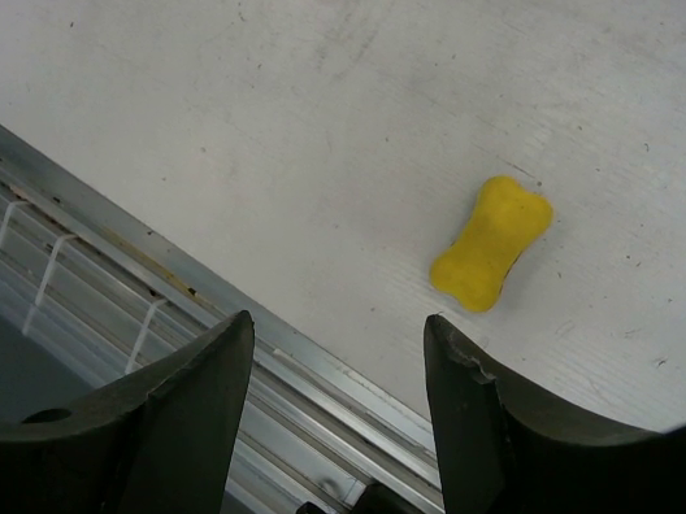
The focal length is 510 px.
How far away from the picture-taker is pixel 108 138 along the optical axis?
14.53 inches

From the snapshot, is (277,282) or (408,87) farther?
(277,282)

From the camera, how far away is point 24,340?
423mm

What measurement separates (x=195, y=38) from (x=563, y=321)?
0.950 ft

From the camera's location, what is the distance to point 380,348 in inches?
12.52

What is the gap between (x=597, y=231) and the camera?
269 mm

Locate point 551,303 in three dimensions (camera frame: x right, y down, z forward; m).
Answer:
(0.117, 0.026, 0.281)

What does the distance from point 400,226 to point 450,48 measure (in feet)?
0.341

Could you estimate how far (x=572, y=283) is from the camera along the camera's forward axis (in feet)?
0.907

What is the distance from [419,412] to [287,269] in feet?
0.404

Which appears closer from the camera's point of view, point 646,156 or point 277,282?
point 646,156

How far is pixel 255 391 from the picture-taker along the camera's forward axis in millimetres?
354

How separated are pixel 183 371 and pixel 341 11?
26.8 cm

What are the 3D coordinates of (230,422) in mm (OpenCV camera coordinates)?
(-28, 41, 127)

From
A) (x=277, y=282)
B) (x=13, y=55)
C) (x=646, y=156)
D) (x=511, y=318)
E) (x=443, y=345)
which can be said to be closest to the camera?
(x=443, y=345)

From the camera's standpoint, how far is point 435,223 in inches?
11.74

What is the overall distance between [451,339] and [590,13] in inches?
8.96

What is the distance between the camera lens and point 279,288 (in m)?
0.337

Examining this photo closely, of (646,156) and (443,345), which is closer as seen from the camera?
(443,345)

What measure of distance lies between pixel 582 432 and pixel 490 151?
0.791ft

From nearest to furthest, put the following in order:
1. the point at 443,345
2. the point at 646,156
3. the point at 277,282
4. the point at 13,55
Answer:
the point at 443,345 < the point at 646,156 < the point at 277,282 < the point at 13,55

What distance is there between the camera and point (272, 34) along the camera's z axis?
12.57 inches

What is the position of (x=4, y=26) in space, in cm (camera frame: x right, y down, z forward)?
(-25.3, -17.3, 38.9)
